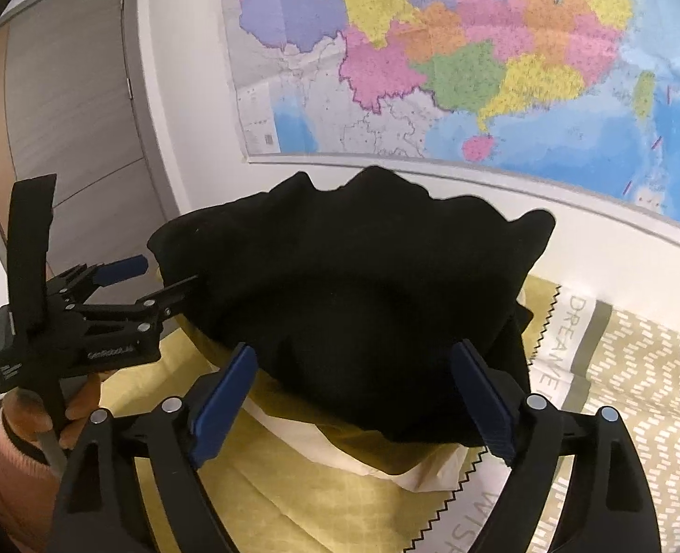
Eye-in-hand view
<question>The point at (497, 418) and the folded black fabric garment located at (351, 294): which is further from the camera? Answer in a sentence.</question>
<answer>I'd go with the folded black fabric garment located at (351, 294).</answer>
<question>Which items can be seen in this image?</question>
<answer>The image shows black fabric, patterned bedding-like fabric, a wall map, a grey door, gripper parts and a person's hand.</answer>
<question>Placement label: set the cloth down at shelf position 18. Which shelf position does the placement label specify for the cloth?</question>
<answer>The label specifies shelf position 18.</answer>
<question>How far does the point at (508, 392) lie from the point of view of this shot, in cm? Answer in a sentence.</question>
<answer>I'd say 6.9 cm.</answer>
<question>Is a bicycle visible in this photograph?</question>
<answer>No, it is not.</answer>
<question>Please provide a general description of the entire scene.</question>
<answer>A large piece of black fabric is bunched up above a bed or similar surface covered with patterned yellow and beige fabric. A gripper held by a hand is at the left, and two dark gripper fingers with blue pads extend from the bottom edge. A colourful map hangs on the white wall behind, beside a grey door.</answer>
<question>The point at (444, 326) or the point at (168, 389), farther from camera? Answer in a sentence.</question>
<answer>The point at (168, 389) is farther.</answer>
